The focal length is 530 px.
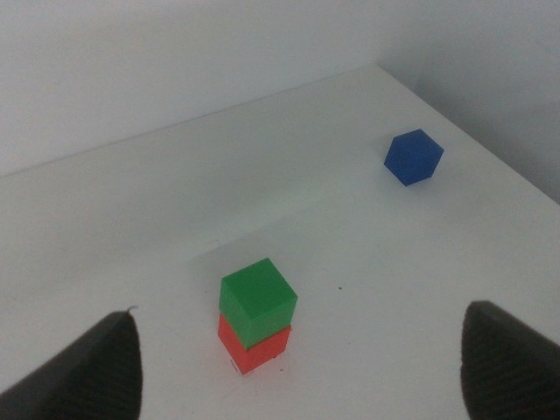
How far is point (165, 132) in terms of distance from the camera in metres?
0.726

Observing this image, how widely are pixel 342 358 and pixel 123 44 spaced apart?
16.99 inches

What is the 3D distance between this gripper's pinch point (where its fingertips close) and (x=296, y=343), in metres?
0.428

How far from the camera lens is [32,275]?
563 mm

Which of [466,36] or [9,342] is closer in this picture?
[9,342]

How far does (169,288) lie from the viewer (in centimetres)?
56.5

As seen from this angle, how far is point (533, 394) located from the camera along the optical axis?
0.087 meters

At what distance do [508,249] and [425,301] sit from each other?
0.140 metres

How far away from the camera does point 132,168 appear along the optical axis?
2.220 feet

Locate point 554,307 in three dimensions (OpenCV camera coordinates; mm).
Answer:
(308, 109, 588)

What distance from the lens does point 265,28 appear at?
2.374ft

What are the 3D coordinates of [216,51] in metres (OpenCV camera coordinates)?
(-0.084, -0.210, 0.703)

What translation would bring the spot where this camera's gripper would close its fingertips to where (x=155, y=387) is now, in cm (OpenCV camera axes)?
(-12.1, 13.7, 37.6)

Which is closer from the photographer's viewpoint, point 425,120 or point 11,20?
point 11,20

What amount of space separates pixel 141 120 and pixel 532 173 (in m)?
0.675

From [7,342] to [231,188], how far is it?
29.7 centimetres

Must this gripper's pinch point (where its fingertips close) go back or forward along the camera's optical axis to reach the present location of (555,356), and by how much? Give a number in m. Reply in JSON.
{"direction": "back", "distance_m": 0.030}

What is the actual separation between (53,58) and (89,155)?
139mm

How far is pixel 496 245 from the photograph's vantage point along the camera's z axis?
63.7 cm

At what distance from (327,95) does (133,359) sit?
734 millimetres

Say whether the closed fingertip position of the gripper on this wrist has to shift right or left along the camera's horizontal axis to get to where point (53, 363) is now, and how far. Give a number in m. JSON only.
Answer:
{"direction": "left", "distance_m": 0.045}

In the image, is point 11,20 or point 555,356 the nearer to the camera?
point 555,356

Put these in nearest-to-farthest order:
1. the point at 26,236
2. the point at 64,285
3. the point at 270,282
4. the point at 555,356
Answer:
the point at 555,356
the point at 270,282
the point at 64,285
the point at 26,236

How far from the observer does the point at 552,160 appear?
895mm

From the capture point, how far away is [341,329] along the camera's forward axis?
0.548 m

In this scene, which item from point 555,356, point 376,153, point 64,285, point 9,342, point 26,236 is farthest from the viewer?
point 376,153

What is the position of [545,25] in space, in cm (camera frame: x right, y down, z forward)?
(41.3, -28.8, 82.1)
